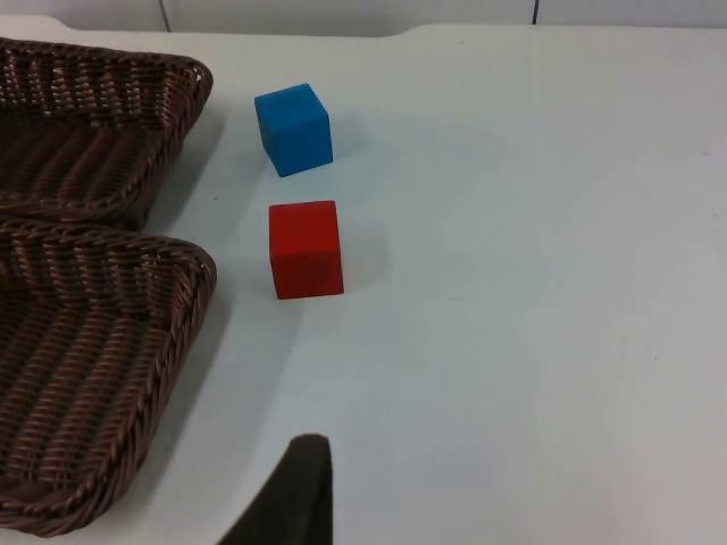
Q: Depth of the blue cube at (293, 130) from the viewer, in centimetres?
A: Approx. 55.1 centimetres
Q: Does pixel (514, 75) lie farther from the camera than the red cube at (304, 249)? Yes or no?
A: Yes
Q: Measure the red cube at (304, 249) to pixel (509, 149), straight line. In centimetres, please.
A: Approx. 23.0 centimetres
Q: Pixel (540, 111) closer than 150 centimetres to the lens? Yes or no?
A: Yes
